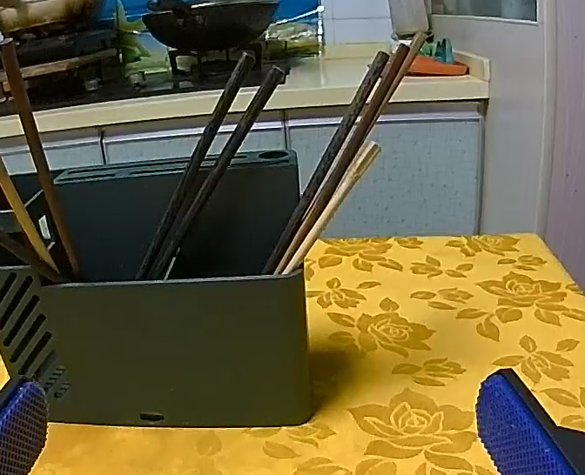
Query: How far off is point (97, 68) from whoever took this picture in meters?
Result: 1.23 m
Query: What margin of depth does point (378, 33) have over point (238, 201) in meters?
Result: 1.12 m
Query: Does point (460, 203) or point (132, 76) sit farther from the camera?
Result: point (132, 76)
